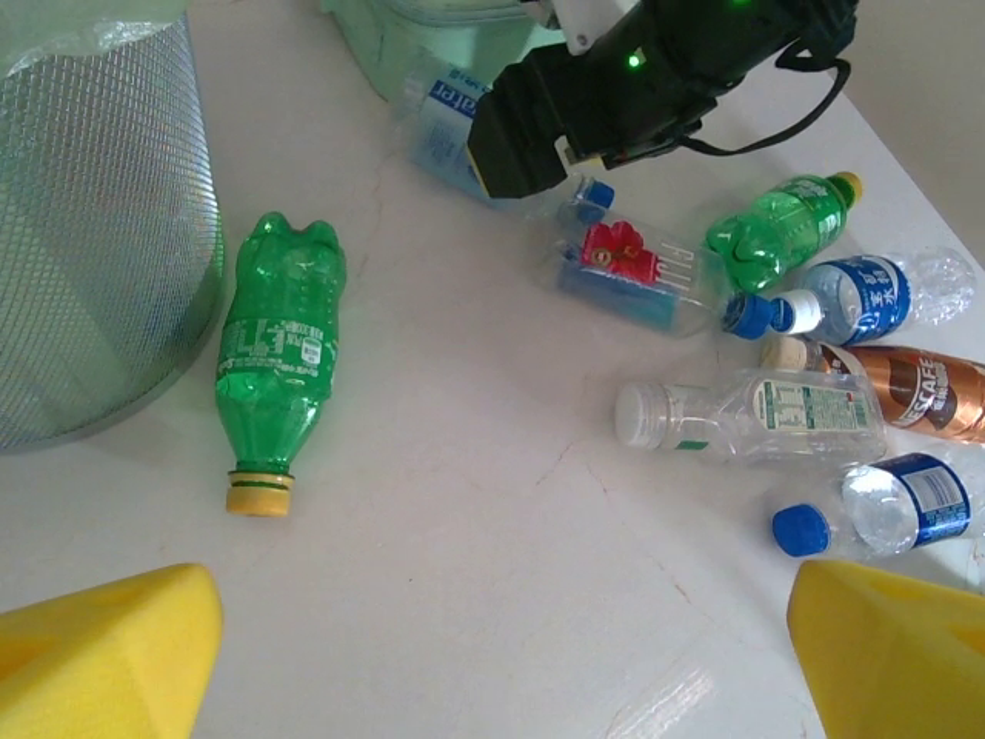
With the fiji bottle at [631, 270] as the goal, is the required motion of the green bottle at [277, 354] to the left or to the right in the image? right
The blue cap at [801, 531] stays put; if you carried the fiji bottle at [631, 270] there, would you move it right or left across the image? right
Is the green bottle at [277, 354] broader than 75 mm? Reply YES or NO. NO
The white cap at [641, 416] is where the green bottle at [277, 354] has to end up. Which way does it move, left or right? right
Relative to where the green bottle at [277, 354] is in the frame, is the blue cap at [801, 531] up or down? down
